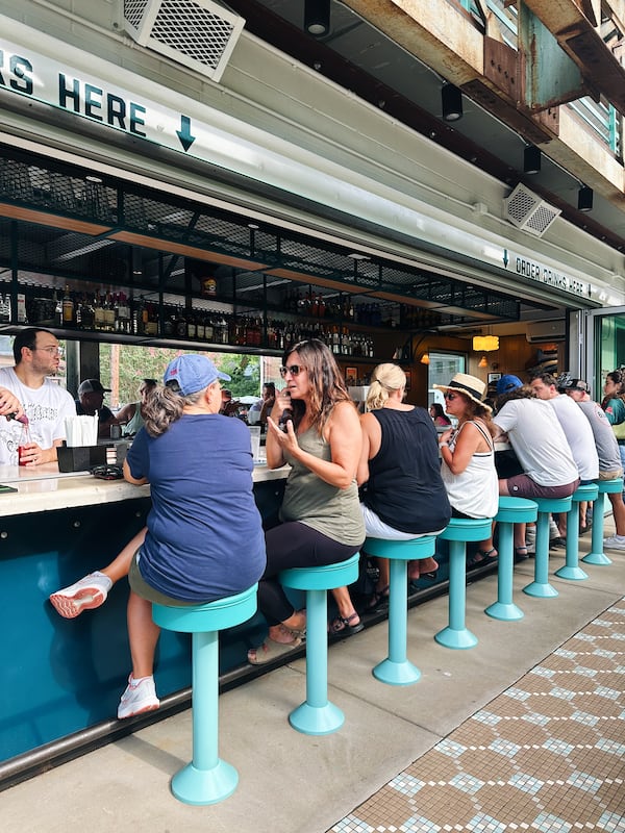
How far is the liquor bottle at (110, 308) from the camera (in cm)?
494.5
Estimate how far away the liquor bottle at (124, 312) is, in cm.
511.3
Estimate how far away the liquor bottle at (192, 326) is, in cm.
543.4
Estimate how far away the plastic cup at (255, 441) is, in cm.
288.7
